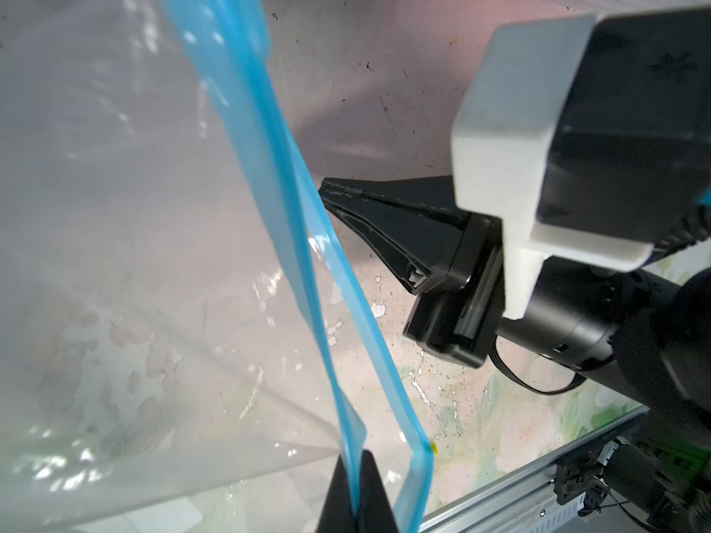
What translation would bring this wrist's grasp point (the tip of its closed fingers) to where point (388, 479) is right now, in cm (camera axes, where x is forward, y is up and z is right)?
(18.3, -13.4, 3.3)

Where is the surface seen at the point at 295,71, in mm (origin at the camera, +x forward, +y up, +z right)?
(193, 111, -38)

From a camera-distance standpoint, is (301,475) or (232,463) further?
(301,475)

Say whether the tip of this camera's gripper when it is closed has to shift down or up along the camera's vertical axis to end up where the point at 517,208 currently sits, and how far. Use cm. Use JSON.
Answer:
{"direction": "up", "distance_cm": 7.0}

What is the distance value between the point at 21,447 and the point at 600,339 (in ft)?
1.010

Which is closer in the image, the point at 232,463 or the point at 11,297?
the point at 11,297

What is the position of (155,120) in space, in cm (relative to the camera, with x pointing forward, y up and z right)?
(16.9, 7.4, -11.0)

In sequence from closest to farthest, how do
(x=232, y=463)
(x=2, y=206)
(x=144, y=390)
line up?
(x=2, y=206) < (x=144, y=390) < (x=232, y=463)

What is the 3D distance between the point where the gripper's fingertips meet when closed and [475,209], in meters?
0.079

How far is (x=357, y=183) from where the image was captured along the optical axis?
0.476ft

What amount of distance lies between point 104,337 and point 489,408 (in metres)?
0.344

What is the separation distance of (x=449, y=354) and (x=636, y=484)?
46.2cm

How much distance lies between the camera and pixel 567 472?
0.384 meters

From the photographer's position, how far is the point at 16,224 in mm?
152

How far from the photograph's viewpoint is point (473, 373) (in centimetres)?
29.6

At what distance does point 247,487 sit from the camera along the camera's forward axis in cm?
22.1

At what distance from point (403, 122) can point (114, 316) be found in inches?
8.77

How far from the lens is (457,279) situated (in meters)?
0.125

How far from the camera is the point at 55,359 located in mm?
165

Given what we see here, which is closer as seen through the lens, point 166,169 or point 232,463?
point 166,169

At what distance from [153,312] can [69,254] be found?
0.050m

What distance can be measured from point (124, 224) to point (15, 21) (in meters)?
0.090

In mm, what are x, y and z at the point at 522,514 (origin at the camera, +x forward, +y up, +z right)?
(374, -307, 223)

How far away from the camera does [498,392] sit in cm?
31.6

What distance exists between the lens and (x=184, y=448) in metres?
0.199

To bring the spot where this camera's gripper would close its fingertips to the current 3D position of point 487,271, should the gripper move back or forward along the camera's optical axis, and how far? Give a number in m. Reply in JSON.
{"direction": "forward", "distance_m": 0.035}

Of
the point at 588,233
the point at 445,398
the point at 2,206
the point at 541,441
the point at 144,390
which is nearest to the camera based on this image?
the point at 588,233
